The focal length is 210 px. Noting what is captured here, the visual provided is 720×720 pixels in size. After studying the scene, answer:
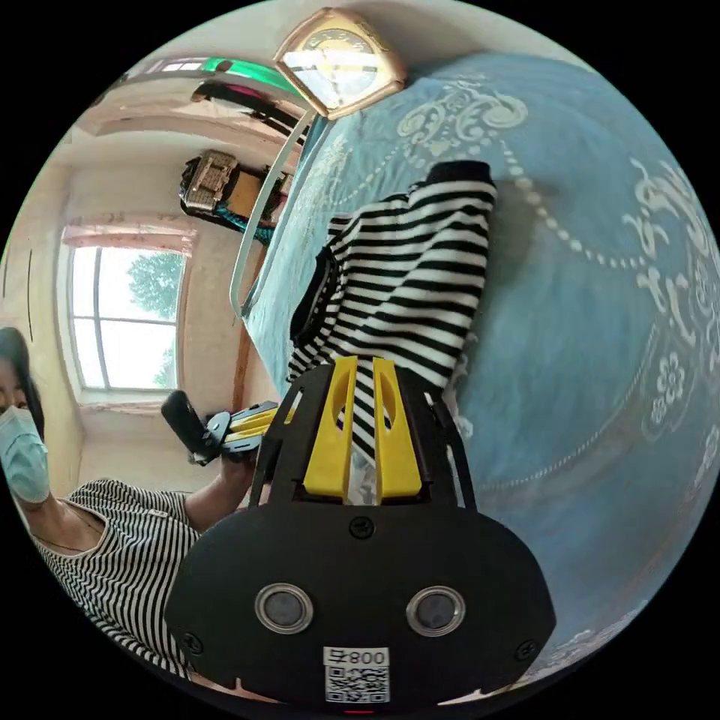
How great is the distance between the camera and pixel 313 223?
472 mm

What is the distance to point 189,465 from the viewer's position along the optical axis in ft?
9.53

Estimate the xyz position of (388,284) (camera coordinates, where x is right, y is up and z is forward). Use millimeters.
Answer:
(34, 105, 263)

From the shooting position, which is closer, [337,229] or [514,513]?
[514,513]

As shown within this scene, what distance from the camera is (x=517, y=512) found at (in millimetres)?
143

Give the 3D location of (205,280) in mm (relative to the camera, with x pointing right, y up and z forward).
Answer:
(-2304, 1243, 2433)

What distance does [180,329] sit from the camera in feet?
8.35

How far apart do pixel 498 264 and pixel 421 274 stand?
0.08 metres

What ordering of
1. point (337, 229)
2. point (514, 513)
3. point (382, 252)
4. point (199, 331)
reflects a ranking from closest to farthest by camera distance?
point (514, 513)
point (382, 252)
point (337, 229)
point (199, 331)

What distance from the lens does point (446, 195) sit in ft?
0.56

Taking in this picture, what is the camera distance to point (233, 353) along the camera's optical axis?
3.35 m

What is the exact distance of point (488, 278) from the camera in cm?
17.7

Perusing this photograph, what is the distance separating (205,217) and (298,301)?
239.6cm

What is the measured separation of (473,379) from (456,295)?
0.08 metres

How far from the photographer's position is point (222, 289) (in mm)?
2671

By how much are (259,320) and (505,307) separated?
0.78 meters

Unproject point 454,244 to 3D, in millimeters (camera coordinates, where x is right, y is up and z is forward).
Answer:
(87, 114, 170)

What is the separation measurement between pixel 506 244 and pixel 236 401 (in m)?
4.73

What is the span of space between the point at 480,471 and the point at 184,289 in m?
3.66

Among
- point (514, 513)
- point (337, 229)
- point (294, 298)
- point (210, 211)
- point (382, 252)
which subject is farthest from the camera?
point (210, 211)

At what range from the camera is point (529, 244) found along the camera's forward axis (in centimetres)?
14.2

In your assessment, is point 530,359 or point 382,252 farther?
point 382,252

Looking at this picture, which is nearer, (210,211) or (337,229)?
(337,229)
